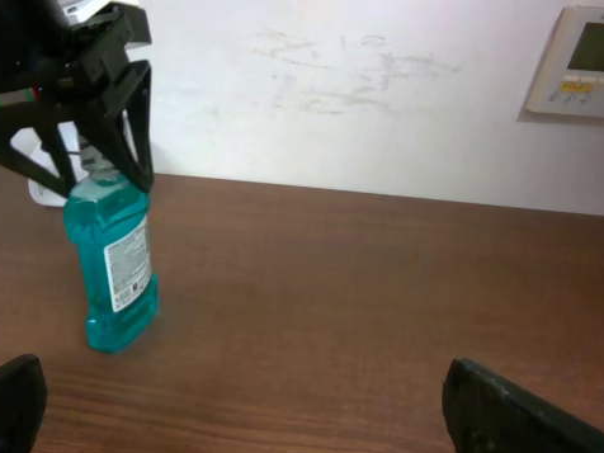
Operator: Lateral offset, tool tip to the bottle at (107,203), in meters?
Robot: That's 0.086 m to the left.
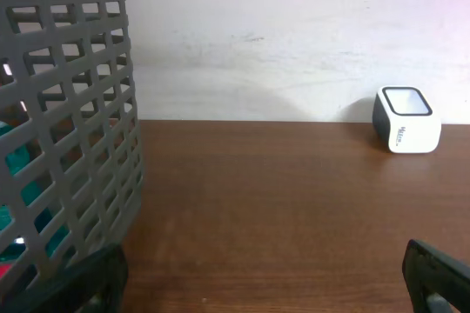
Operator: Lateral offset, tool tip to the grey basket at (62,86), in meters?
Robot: That's 0.139 m to the left.
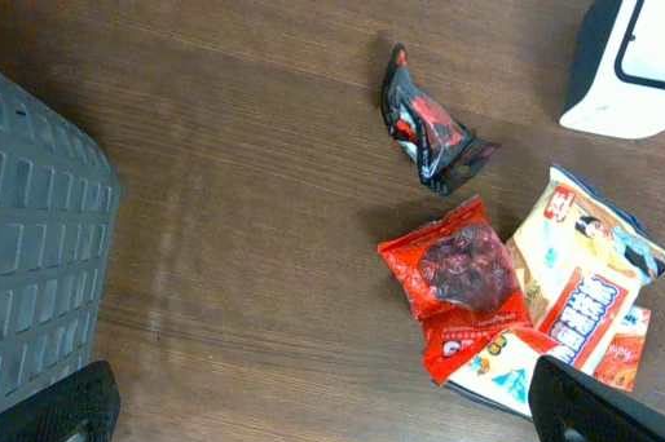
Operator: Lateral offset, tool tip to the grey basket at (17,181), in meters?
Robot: That's 0.162 m to the left.
